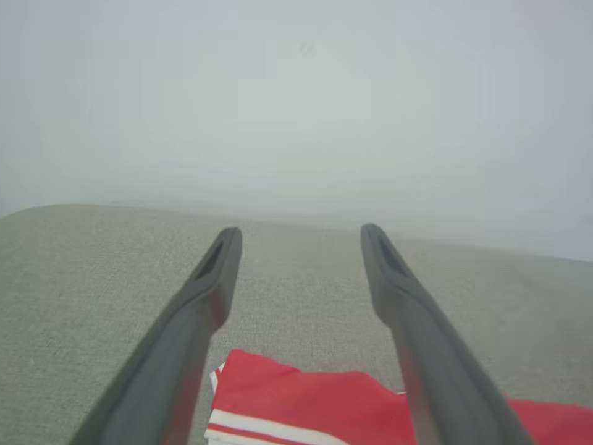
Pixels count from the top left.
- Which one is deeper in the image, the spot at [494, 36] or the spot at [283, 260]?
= spot at [494, 36]
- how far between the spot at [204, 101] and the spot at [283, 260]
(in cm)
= 35.1
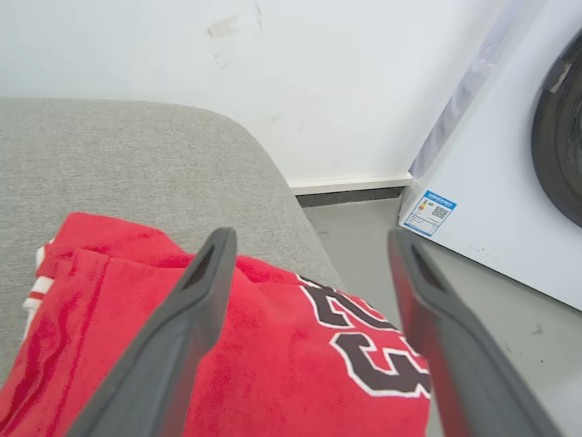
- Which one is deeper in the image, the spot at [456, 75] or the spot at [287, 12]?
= spot at [456, 75]
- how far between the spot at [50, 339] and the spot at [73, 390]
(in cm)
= 3.0
